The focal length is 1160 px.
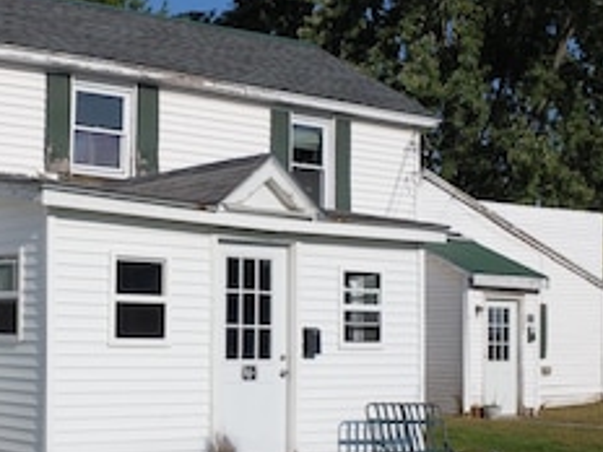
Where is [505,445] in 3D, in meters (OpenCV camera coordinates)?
(2.96, 3.24, 17.44)

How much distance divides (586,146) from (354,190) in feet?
60.7

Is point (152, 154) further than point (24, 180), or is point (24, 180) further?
point (152, 154)

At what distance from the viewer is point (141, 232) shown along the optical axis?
11.8 metres

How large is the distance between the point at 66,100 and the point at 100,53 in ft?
2.65

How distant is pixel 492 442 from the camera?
17783 mm

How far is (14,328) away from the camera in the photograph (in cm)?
1152

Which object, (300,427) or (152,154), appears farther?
(152,154)

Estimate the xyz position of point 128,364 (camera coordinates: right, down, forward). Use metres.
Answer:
(-1.75, 1.41, 11.61)

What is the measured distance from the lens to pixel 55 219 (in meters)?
11.1

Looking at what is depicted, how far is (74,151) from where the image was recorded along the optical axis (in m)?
14.8

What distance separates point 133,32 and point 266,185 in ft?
17.4

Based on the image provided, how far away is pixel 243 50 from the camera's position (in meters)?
18.7

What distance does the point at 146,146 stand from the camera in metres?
15.4

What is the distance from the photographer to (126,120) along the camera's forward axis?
1530 centimetres

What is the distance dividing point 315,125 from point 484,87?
17.3 meters

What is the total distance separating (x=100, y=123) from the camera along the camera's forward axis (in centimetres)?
1512

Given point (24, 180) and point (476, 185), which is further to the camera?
point (476, 185)

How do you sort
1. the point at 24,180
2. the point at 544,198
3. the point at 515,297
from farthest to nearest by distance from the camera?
the point at 544,198 > the point at 515,297 > the point at 24,180

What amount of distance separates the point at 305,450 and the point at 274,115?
5.72 meters

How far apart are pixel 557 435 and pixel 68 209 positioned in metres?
10.8

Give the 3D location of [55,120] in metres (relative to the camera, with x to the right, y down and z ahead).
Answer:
(-3.14, -1.35, 14.60)

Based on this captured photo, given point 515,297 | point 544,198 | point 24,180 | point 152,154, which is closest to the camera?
point 24,180
